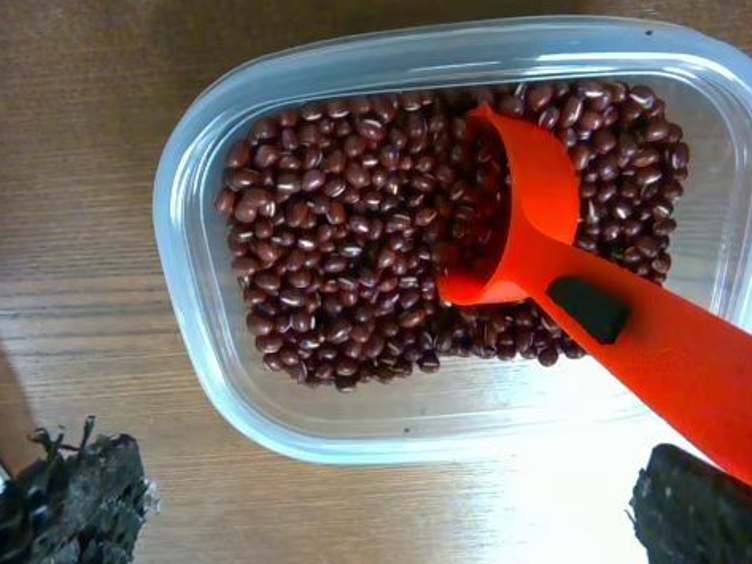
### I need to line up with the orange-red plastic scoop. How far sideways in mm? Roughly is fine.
That's 55 mm right.

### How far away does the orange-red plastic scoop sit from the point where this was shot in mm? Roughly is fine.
About 80 mm from the camera.

